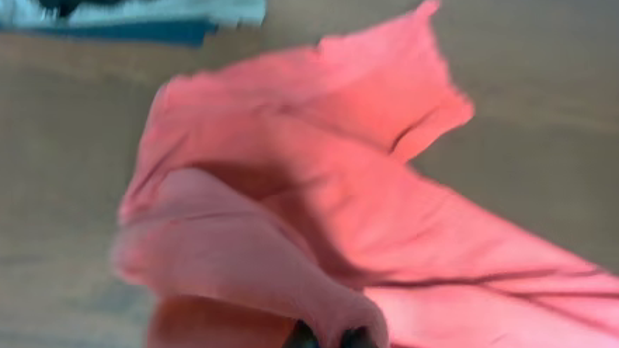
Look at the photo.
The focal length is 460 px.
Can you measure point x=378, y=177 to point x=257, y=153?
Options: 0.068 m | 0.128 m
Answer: 0.128 m
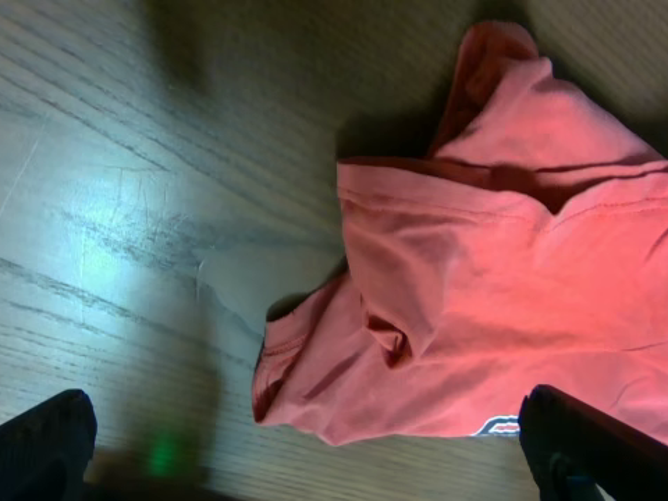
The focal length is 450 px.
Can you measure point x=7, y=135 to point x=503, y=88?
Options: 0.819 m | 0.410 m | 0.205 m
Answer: 0.205 m
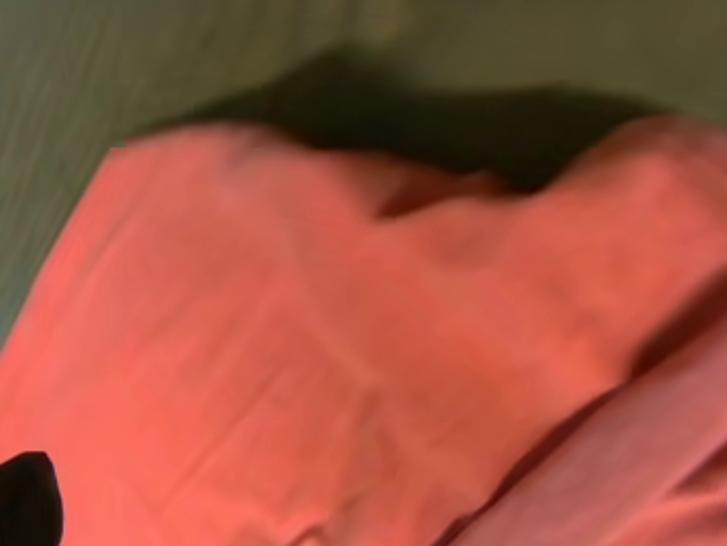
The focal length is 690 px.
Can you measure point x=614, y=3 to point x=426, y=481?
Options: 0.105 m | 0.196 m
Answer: 0.196 m
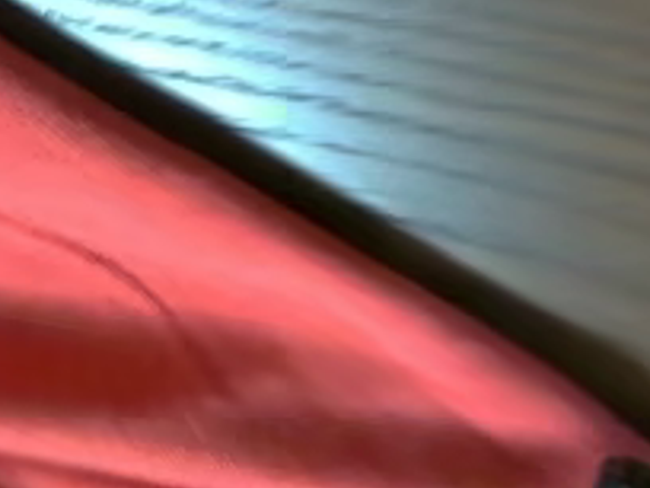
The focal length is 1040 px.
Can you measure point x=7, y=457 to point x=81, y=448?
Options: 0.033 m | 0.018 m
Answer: 0.018 m
